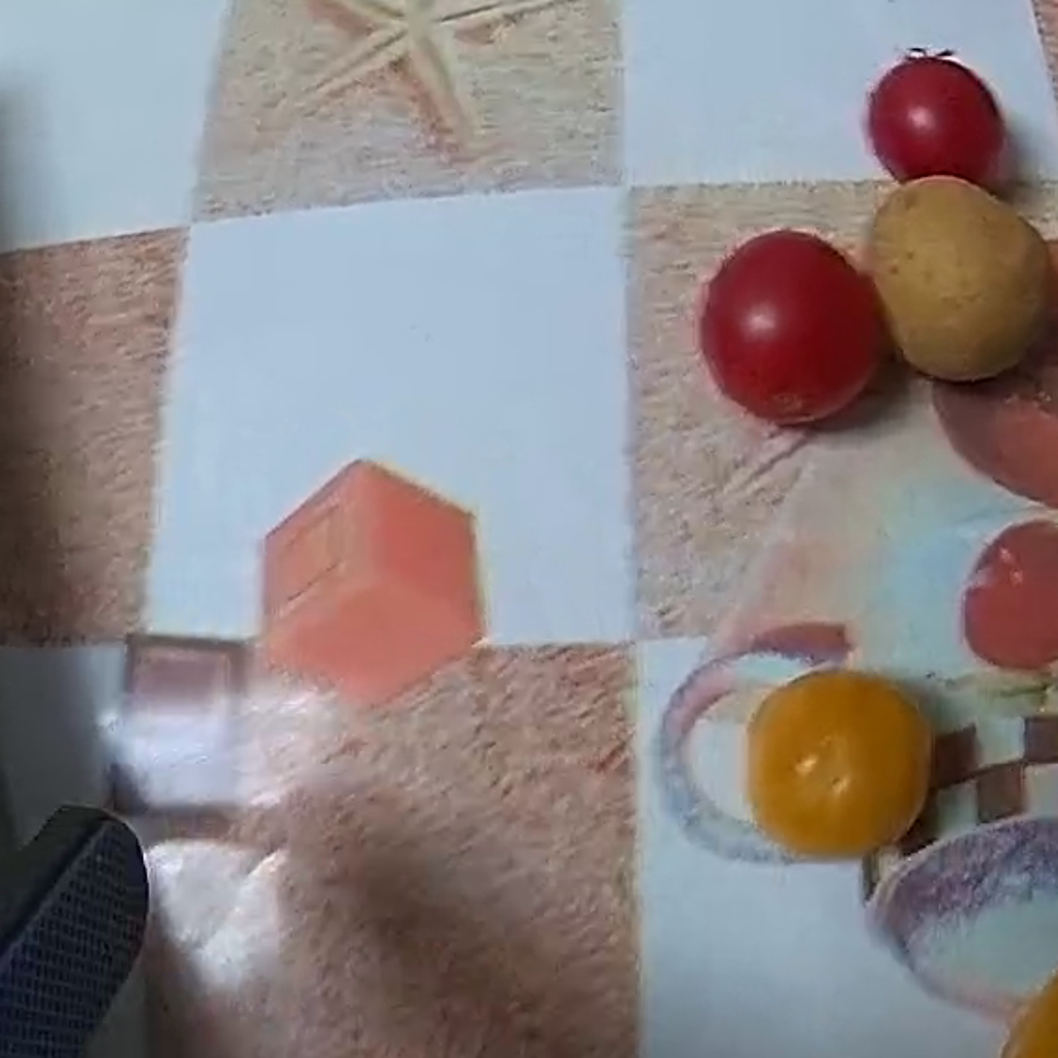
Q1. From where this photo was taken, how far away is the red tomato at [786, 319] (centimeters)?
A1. ~13.1 centimeters

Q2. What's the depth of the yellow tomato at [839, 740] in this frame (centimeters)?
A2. ~11.9 centimeters

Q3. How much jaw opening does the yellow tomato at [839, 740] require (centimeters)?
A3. ~2.0 centimeters

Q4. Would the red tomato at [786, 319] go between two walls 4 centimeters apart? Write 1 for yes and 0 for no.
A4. 1

